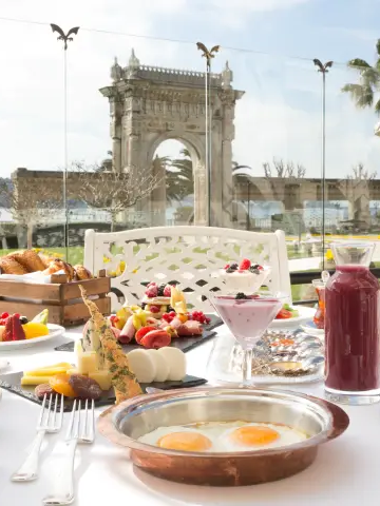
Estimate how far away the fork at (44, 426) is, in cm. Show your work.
Opposite edges: (59, 394), (24, 482)
Physical size ≈ 12.6 cm
Apparent size = √((59 − 24)² + (482 − 394)²) = 95 px
Focal length ≈ 640 px
Depth = focal length × physical size / apparent size = 640 × 12.6 / 95 = 84.9 cm
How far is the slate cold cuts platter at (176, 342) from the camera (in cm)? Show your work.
Opposite edges: (58, 351), (221, 320)
Physical size ≈ 37.8 cm
Apparent size = √((221 − 58)² + (351 − 320)²) = 166 px
Depth = focal length × physical size / apparent size = 640 × 37.8 / 166 = 145.7 cm
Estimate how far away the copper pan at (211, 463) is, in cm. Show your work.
Opposite edges: (99, 421), (347, 429)
Physical size ≈ 29.9 cm
Apparent size = √((347 − 99)² + (429 − 421)²) = 248 px
Depth = focal length × physical size / apparent size = 640 × 29.9 / 248 = 77.2 cm
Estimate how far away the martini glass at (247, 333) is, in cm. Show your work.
Opposite edges: (246, 295), (246, 386)
Physical size ≈ 14.3 cm
Apparent size = 386 − 295 = 91 px
Depth = focal length × physical size / apparent size = 640 × 14.3 / 91 = 100.6 cm
